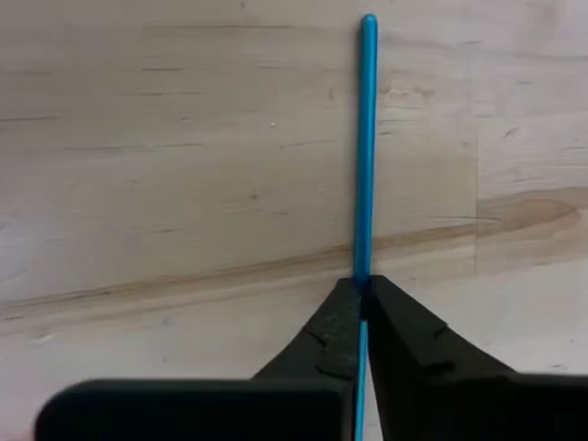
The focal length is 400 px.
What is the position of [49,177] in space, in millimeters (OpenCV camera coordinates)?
(-56, -10, 94)

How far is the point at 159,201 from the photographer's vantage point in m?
0.10

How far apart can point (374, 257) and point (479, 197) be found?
0.108 feet

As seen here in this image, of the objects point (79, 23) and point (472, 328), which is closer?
point (79, 23)

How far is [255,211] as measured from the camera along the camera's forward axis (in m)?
0.10

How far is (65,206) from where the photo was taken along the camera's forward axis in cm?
9.6

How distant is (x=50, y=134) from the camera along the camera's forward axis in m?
0.09

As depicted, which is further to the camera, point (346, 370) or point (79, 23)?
point (79, 23)

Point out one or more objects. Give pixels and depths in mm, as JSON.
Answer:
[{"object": "teal brush", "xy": [365, 147], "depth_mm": 97}]

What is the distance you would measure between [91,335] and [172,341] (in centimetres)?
2.0

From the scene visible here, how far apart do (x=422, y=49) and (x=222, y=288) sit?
0.254 ft

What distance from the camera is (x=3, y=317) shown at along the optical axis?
0.10 metres

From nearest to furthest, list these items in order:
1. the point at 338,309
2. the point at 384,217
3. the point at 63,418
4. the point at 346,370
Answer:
the point at 63,418
the point at 346,370
the point at 338,309
the point at 384,217

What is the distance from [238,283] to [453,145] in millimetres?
67

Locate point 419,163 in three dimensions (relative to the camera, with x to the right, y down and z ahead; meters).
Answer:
(0.033, -0.015, 0.101)

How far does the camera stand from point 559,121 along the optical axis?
3.96 inches

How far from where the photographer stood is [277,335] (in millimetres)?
110

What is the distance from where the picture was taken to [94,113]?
0.299ft
